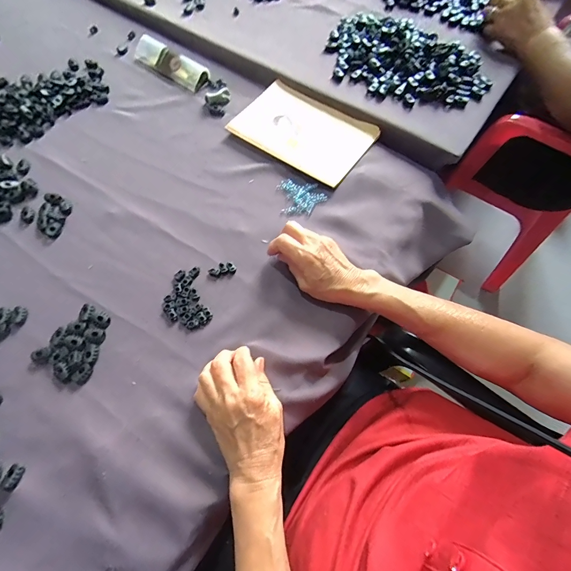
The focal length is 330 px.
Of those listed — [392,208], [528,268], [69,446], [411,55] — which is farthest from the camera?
[528,268]

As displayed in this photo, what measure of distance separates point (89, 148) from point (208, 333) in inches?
14.89

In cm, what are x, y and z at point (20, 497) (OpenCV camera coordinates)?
(-26.1, 20.9, 32.2)

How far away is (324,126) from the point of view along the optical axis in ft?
1.776

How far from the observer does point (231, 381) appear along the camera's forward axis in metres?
0.330

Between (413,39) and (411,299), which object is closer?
(411,299)

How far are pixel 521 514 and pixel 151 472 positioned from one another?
0.310m

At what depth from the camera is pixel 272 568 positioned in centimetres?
27.0

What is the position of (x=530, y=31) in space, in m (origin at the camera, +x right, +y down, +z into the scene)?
(0.421, -0.438, 0.563)

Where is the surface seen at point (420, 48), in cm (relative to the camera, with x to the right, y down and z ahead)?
(23.6, -41.5, 57.2)

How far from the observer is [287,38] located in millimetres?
609

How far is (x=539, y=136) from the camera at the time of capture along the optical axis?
58.3cm

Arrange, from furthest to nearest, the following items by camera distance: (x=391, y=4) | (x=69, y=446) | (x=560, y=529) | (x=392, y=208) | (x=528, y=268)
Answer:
(x=528, y=268) > (x=391, y=4) > (x=392, y=208) > (x=69, y=446) > (x=560, y=529)

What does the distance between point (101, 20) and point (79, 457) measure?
0.822 m

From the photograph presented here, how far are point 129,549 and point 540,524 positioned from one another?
1.098ft

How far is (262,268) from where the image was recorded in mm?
438

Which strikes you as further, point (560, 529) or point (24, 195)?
point (24, 195)

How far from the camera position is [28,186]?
0.481m

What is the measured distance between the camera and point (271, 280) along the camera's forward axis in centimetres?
42.9

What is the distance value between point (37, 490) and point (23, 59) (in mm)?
740

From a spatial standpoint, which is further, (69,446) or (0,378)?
(0,378)

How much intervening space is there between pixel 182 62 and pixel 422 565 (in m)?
0.763

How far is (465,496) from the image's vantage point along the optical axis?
0.258 m
